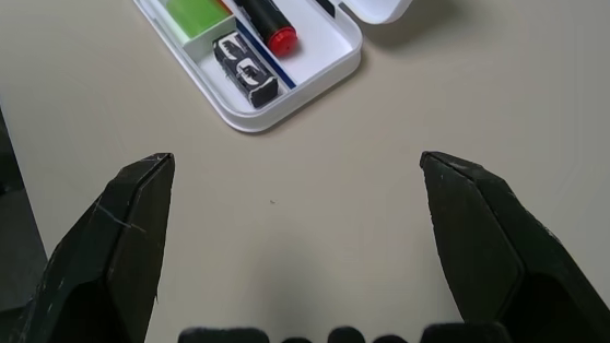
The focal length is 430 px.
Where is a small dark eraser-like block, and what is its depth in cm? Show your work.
Position in the image: (238, 59)
Edge pixels: (220, 38), (271, 100)
Apparent span = sqrt((271 - 220)^2 + (100 - 38)^2) = 80 px
Actual span: about 4.4 cm
Depth = focal length * actual span / apparent span = 430 * 4.4 / 80 = 23.7 cm
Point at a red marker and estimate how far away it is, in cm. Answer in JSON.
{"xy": [279, 35], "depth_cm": 22.9}
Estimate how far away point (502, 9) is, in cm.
24.4
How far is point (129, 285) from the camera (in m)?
0.085
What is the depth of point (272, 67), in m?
0.233
